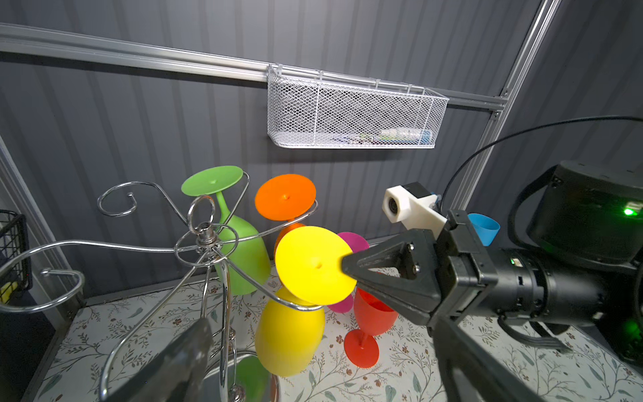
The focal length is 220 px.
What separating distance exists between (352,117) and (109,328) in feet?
2.033

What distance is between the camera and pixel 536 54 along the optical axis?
2.186 feet

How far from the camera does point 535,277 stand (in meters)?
0.178

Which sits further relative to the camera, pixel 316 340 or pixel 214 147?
pixel 214 147

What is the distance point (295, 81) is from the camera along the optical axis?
0.360 m

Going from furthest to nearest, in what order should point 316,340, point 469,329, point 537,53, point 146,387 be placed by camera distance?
point 537,53 > point 469,329 > point 316,340 > point 146,387

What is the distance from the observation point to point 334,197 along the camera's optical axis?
0.670 meters

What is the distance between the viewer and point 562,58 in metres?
0.619

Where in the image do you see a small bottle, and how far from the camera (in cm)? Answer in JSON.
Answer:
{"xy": [400, 134], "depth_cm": 48.9}

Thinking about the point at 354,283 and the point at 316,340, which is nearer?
the point at 354,283

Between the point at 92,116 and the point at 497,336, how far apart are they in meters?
0.935

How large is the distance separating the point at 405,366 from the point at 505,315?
1.211ft

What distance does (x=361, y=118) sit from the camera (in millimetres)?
434

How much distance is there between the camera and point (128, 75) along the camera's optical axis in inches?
14.80

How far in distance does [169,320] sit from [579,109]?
1.120 meters

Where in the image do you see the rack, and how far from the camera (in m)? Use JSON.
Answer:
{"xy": [205, 240], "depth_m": 0.211}

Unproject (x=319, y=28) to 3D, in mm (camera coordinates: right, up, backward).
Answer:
(-4, 321, -449)

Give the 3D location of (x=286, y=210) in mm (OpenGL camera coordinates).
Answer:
(-42, -10, -264)

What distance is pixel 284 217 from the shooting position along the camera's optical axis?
0.833 feet
